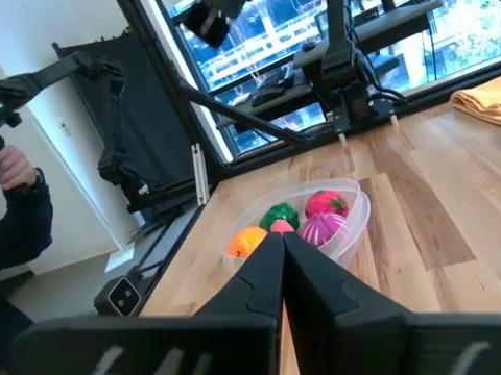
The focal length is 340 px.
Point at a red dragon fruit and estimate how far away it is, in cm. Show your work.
Location: (326, 201)
Edge pixels: (306, 204), (347, 204)
Apparent size = 347 − 306 = 41 px
True size ≈ 4.9 cm
Depth = focal length × true size / apparent size = 340 × 4.9 / 41 = 40.6 cm
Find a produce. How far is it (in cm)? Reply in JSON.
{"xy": [324, 224], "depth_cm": 37.2}
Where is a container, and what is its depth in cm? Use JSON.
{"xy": [340, 248], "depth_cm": 33.6}
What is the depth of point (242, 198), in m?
0.669
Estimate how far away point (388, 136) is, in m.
0.621
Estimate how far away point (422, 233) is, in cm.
35.7
